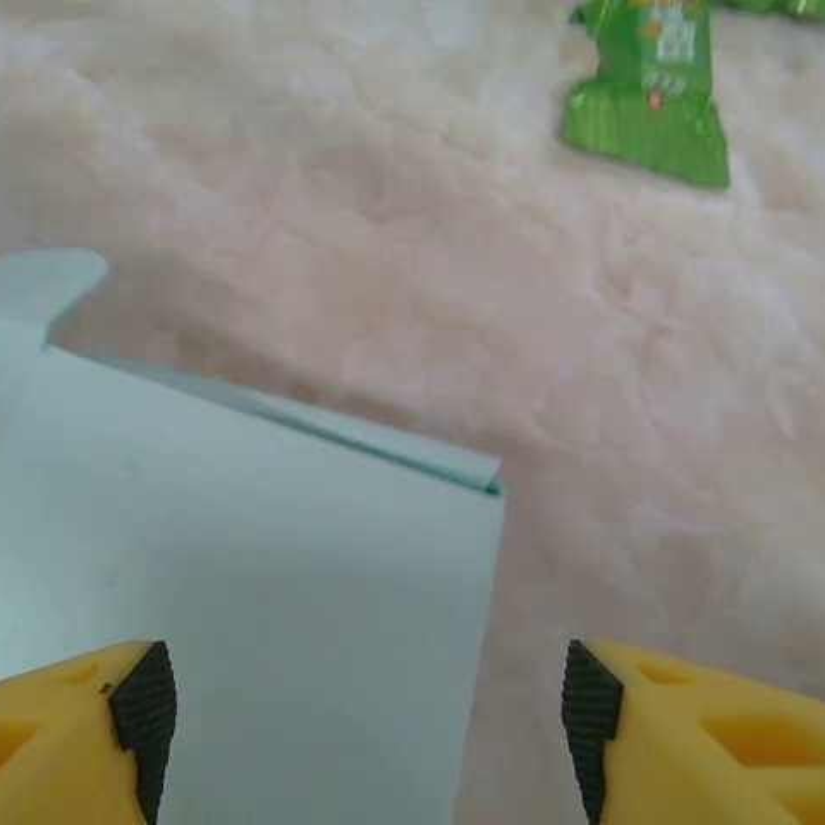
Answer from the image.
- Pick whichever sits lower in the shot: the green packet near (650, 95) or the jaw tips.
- the jaw tips
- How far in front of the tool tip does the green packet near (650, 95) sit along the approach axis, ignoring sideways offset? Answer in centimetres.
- 20.3 cm
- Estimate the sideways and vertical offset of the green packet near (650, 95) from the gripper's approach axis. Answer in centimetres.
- right: 10.4 cm / up: 7.3 cm
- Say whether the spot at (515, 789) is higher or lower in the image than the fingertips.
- lower
